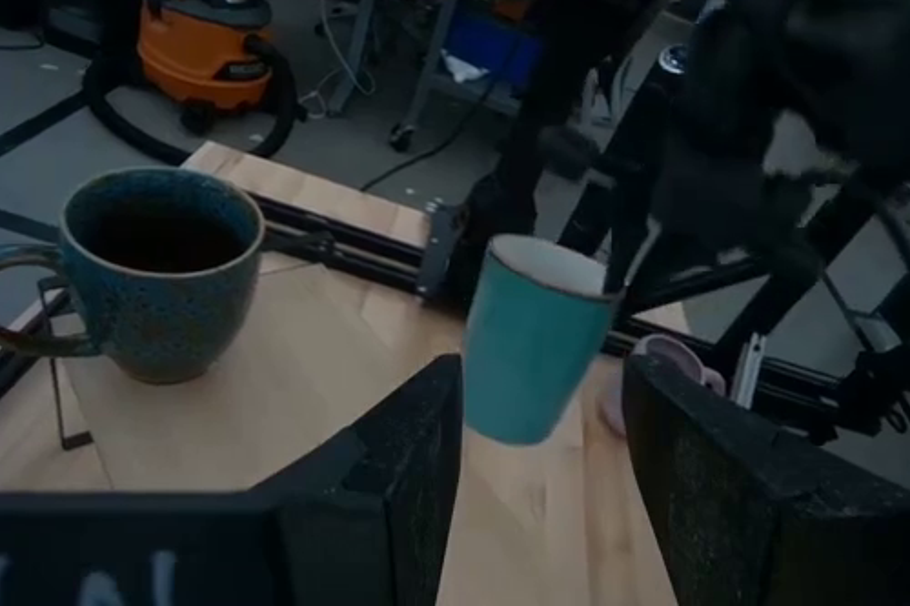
Question: When listing objects in order starting from the image's left edge, does the dark mug come after or before the gripper?
Answer: Before.

Question: Starting from the middle of the photo, should the arm slide right or left to avoid the handle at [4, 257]?
Answer: Right.

Question: Which way should the gripper move sideways to bump into the handle, left or right, from the camera's view?
Answer: Left.

Question: Suppose the robot wants the dark mug dead centre in its view. Should it rotate the camera left or right?
Answer: Left.

